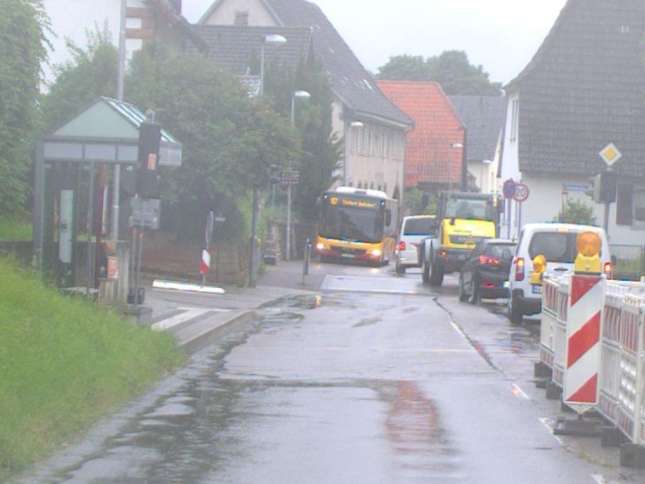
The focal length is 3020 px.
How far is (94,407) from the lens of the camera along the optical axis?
74.9 feet

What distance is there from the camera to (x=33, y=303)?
99.6 ft

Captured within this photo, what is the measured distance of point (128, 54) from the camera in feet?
226

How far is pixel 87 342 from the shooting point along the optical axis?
28.0 meters

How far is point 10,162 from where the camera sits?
157 ft

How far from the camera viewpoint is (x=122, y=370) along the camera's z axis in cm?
2688

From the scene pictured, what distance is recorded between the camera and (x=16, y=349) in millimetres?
25505

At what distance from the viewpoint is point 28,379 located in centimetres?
2263

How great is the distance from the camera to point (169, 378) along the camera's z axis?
2961 cm
